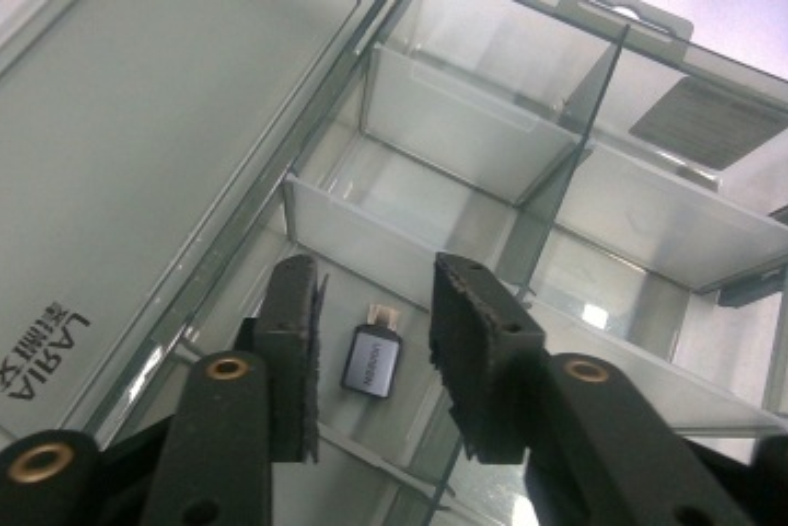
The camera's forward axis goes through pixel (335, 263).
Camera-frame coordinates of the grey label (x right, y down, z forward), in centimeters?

(12.1, -4.7, 15.3)

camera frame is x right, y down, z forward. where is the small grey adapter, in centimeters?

(1.1, 2.8, 13.9)

